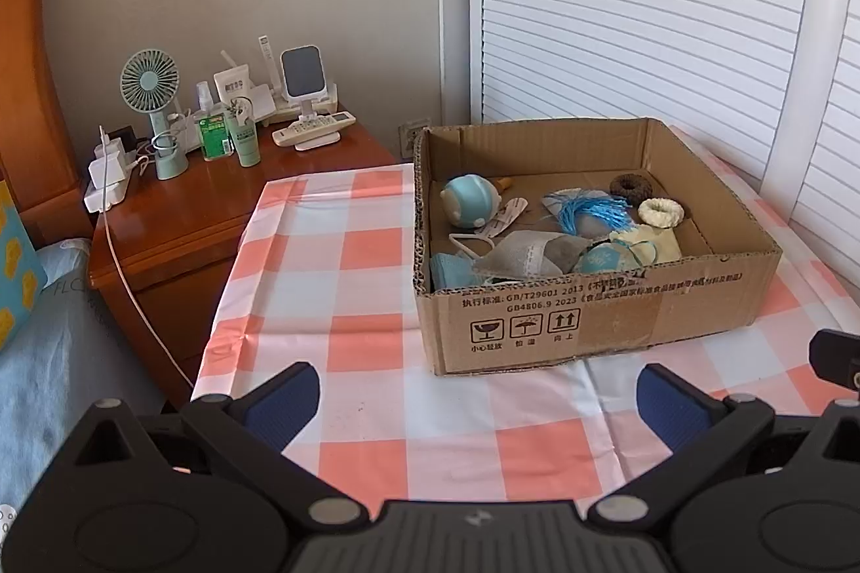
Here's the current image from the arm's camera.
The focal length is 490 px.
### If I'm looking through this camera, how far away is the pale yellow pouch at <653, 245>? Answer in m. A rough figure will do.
The camera is 0.38 meters from the pale yellow pouch at <653, 245>.

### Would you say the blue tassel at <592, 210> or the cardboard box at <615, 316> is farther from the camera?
Probably the blue tassel.

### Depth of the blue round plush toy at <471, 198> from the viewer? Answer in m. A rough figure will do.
The depth is 0.41 meters.

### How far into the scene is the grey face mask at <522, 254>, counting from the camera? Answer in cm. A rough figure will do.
Depth: 34 centimeters.

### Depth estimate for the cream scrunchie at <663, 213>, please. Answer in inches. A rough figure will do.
Roughly 16 inches.

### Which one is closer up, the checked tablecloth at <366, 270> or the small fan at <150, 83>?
Pretty sure it's the checked tablecloth.

